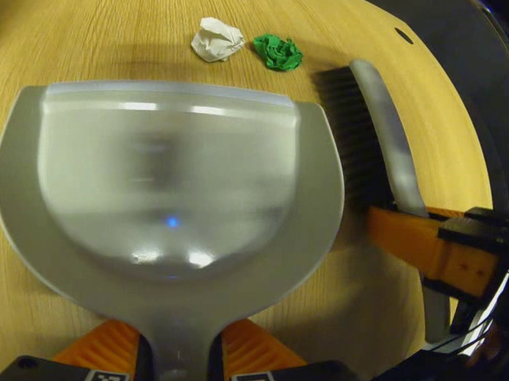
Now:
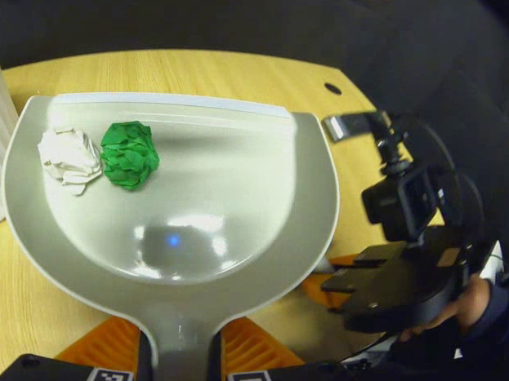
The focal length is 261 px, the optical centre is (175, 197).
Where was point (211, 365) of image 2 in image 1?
on the gripper
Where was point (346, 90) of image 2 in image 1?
[416, 43]
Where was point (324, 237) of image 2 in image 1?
moved
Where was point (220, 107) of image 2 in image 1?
moved
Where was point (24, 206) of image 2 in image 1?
moved
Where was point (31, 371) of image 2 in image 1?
on the gripper
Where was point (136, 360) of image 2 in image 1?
on the gripper
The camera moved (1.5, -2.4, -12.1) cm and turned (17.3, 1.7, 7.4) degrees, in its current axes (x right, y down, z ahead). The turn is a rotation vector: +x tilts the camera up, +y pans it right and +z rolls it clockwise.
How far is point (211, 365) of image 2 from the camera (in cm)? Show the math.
Same point in image 1: it moves with the camera, so can't triangulate
Depth by eye ≈ 8.0 cm
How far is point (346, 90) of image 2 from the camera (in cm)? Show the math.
Same point in image 1: (416, 43)
Lens distortion: too large to triangulate
Depth by eye ≈ 51.7 cm
